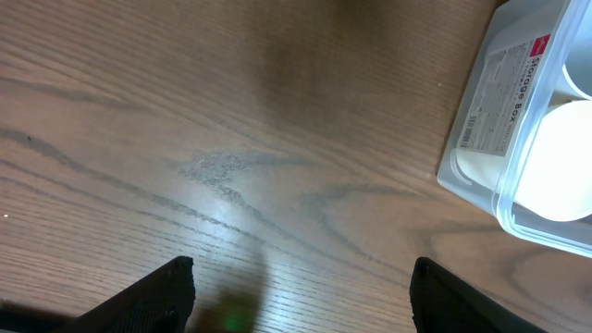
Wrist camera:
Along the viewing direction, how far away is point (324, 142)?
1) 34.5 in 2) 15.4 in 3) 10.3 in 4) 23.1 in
3

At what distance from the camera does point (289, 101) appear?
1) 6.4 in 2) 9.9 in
2

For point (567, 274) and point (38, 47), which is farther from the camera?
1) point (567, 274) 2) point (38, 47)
1

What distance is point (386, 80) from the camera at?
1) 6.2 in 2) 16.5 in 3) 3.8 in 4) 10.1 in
4

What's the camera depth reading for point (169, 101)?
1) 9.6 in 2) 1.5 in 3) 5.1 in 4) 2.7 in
1

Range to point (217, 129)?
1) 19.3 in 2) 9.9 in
2

